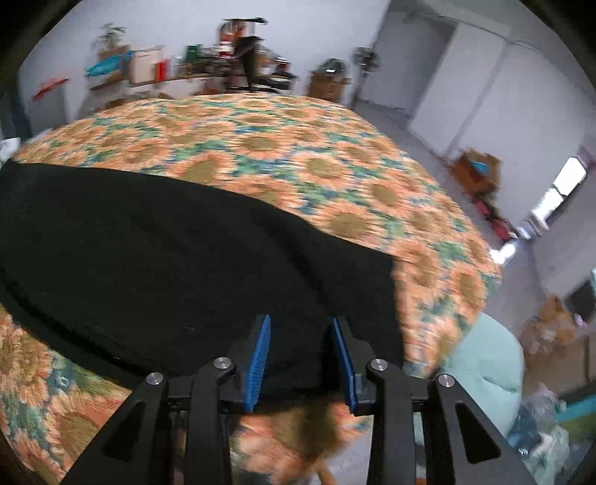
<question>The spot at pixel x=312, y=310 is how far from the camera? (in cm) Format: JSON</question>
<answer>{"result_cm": 12.5}</answer>
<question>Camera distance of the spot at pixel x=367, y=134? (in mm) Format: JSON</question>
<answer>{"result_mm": 368}</answer>
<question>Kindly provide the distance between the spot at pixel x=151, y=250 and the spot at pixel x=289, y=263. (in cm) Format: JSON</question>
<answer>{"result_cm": 8.4}</answer>
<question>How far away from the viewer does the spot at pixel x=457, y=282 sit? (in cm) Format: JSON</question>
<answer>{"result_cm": 20.2}</answer>
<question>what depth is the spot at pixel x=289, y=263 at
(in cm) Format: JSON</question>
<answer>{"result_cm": 13.6}</answer>
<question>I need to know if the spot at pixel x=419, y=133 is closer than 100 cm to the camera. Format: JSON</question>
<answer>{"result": false}</answer>
